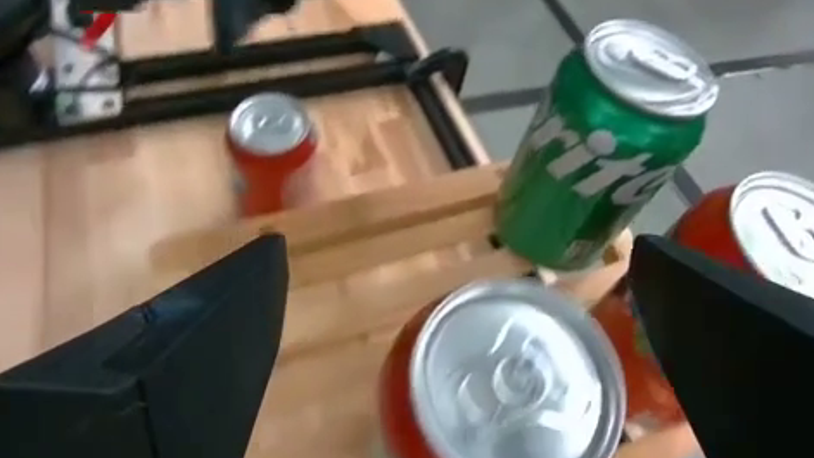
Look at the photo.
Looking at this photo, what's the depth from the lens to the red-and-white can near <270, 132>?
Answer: 39.0cm.
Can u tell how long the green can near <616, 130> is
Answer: It's 12.8cm long.
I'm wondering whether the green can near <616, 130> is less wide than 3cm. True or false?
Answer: false
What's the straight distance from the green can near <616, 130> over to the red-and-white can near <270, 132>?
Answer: Estimated: 25.0cm.
